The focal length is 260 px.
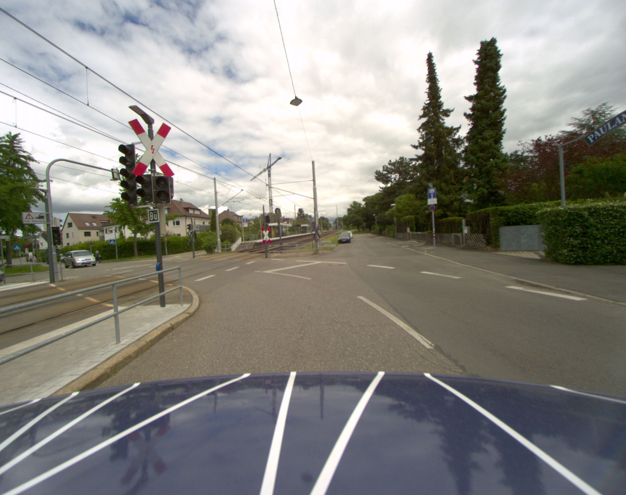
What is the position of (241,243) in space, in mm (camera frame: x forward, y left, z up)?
(37921, 10755, 582)

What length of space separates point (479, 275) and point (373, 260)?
6.16m

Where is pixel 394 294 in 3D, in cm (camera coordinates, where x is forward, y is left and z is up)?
(735, -218, -127)

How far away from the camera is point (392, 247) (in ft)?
82.3

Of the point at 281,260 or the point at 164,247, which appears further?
the point at 164,247

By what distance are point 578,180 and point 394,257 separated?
8919 mm

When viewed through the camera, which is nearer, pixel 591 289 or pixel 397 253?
pixel 591 289

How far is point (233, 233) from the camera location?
35451mm

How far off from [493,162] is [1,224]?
121 ft

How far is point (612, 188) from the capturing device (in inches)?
483

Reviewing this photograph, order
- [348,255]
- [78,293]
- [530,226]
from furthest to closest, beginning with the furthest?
[348,255]
[530,226]
[78,293]

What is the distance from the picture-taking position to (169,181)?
218 inches

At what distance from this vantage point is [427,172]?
70.6 feet

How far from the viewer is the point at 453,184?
22474 mm

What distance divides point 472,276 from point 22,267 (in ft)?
108

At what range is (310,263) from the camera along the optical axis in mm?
15388

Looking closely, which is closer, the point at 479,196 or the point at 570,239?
the point at 570,239

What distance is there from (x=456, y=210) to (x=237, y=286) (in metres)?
18.6

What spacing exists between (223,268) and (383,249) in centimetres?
1442

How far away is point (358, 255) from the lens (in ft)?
60.7

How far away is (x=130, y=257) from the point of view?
31311mm

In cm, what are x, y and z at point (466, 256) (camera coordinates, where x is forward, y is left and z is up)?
(1427, -793, -43)

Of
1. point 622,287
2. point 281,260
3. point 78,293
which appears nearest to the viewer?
point 622,287
